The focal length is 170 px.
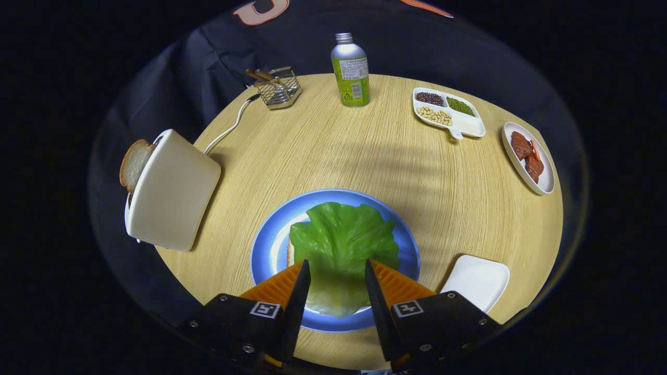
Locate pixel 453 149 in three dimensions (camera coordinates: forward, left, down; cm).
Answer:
(24.2, -20.1, -9.0)

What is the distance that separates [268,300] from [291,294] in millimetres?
16

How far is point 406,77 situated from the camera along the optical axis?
15.92 inches

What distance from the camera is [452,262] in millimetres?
174

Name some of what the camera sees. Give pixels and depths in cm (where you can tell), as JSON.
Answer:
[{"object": "blue plate", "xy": [265, 245], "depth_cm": 20.7}, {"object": "green label", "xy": [350, 70], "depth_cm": 21.9}, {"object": "leafy greens", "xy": [341, 245], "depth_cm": 18.4}, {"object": "white divided dish", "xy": [471, 125], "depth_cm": 24.5}, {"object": "cream toaster", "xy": [174, 193]}, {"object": "small wire basket", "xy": [281, 89]}]

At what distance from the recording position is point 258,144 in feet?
1.067

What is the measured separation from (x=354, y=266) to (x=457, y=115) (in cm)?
37.1

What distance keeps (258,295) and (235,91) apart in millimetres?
1081

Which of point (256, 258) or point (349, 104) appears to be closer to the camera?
point (256, 258)

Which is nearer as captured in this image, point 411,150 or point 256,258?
point 256,258

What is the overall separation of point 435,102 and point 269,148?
0.384 meters

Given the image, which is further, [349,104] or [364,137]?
[349,104]

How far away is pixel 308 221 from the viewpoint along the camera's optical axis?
216 millimetres

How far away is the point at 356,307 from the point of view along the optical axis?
15.2 cm

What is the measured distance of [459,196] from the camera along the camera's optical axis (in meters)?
0.209

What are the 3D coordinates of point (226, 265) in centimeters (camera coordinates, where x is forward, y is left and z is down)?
(22.5, 19.5, 14.2)

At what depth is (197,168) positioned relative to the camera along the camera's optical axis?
0.229 meters

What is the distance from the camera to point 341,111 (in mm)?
322
